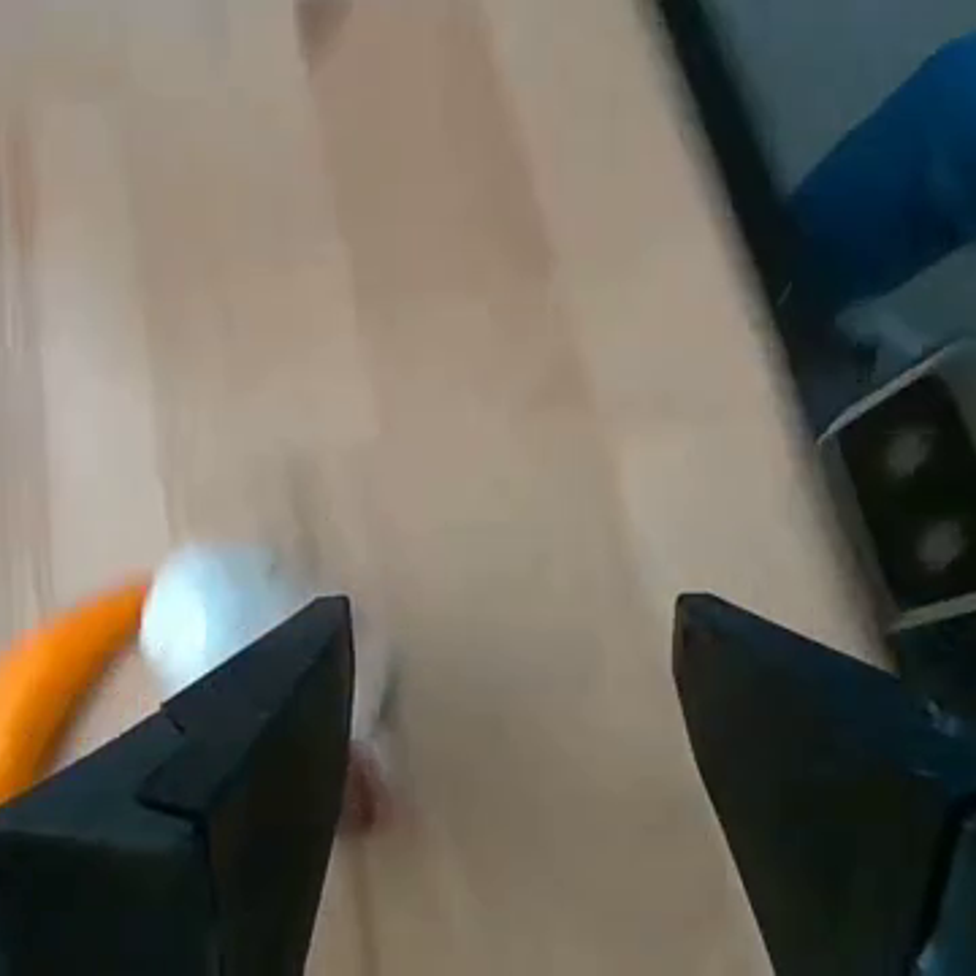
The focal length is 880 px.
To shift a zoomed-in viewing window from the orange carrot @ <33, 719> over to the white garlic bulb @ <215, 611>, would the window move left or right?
Right.

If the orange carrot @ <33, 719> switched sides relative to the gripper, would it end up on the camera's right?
Yes.

